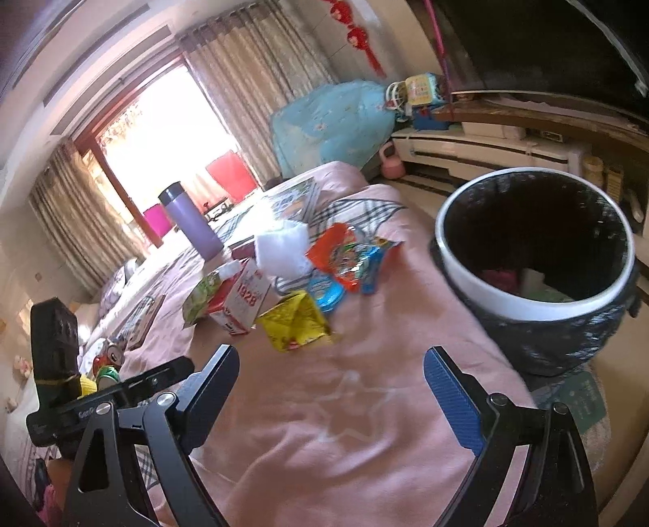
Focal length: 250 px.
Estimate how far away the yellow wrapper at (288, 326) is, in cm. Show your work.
True span ~ 4.2 cm
Edges: (269, 338), (318, 309)
Span in the image = sqrt((318 - 269)**2 + (338 - 309)**2) = 57 px
Distance = focal length * true span / span in the image = 250 * 4.2 / 57 = 18.4 cm
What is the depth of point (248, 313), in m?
0.246
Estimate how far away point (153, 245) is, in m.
1.929
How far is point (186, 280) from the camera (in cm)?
45.1
